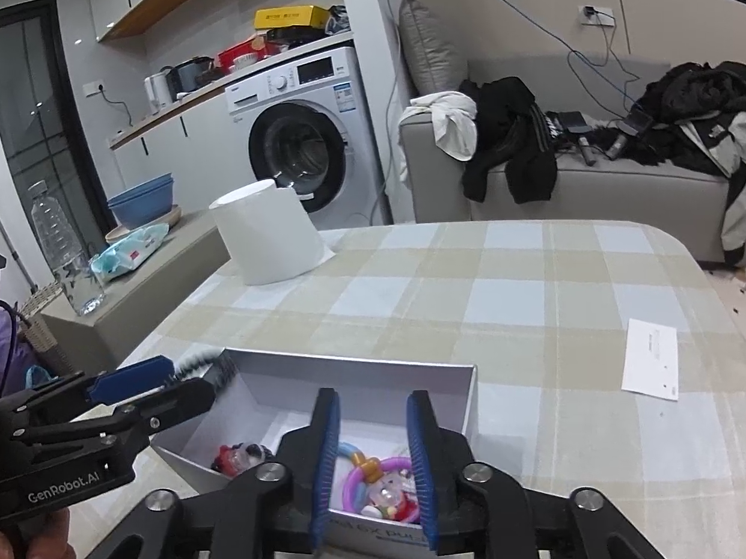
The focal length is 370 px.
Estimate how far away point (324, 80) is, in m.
1.182
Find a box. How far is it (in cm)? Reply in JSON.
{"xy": [284, 15], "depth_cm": 115.7}
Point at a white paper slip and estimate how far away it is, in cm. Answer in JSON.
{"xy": [651, 368], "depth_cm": 22.7}
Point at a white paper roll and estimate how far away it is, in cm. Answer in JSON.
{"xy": [267, 230], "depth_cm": 45.4}
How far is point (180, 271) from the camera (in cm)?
54.2
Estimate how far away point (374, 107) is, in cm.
123.6
